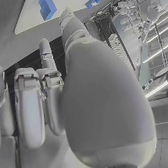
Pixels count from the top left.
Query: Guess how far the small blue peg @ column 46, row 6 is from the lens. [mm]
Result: Close to 116 millimeters.
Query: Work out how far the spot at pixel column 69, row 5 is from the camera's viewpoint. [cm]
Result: 21.6 centimeters from the camera.
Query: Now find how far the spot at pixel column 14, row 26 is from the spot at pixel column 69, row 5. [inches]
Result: About 5.3 inches.
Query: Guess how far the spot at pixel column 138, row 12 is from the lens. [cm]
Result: The camera is 34.6 centimeters from the spot at pixel column 138, row 12.
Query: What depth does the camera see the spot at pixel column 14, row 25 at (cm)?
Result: It's about 14.4 centimeters away.
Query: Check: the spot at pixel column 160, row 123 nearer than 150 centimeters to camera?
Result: No
